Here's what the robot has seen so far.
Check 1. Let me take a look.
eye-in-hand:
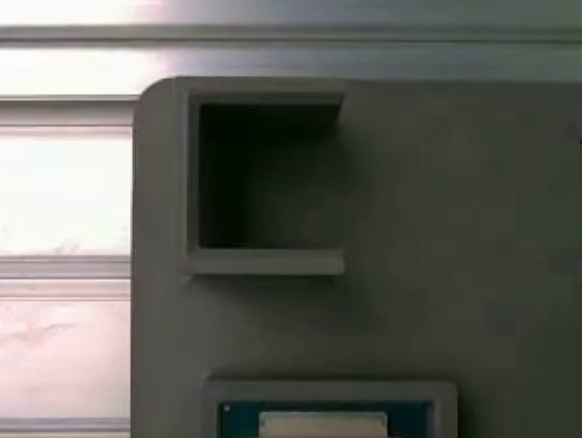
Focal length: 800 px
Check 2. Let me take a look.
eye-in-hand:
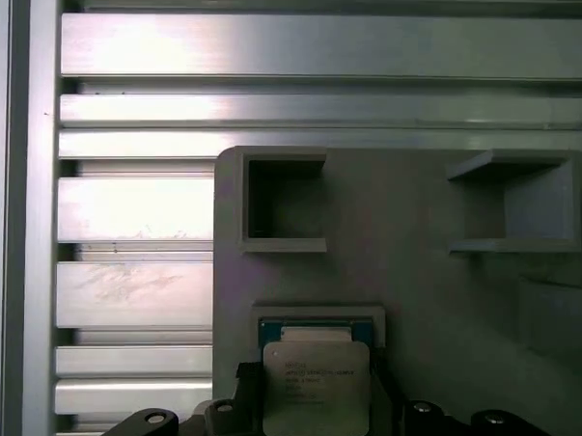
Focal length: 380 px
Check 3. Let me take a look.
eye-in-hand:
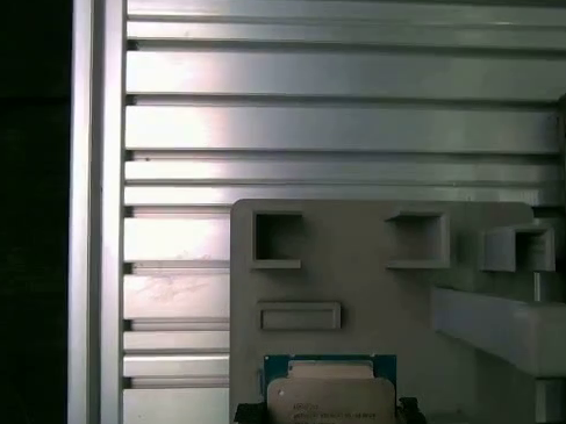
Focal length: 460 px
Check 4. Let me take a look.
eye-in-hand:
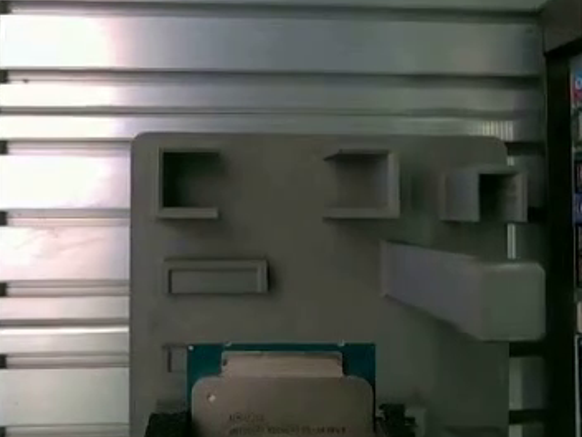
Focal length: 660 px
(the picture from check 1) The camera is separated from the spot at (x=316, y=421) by 6.9 inches.
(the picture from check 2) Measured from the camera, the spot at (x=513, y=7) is 7.6 inches away.
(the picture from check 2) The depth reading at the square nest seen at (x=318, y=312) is 6.3 inches.
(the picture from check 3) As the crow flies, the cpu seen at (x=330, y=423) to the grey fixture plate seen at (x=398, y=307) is 7.2 inches.
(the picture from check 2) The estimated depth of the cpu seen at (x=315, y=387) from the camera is 5.9 inches.
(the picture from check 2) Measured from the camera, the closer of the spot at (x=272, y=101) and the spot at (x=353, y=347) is the spot at (x=353, y=347).
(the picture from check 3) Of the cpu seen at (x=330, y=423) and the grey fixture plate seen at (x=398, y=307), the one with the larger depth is the grey fixture plate.
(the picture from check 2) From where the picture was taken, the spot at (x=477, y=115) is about 7.4 inches away.
